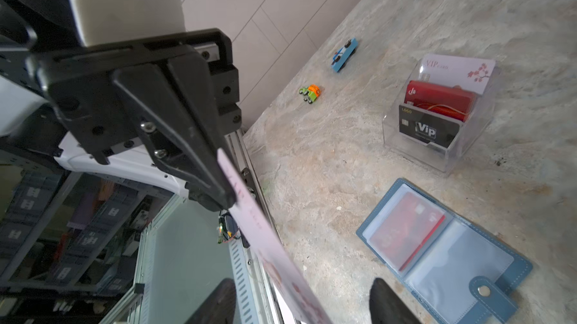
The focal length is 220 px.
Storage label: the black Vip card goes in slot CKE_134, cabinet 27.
1. What's the spacing between the jaw tips and the slate-blue card holder at pixel (445, 260)? Measure in centimetres.
23.9 cm away.
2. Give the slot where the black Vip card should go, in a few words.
Slot CKE_134
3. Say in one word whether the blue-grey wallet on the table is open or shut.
Open
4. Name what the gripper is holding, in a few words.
A pale pinkish-white card
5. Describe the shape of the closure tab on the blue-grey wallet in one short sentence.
It is a short tab with a rounded end.
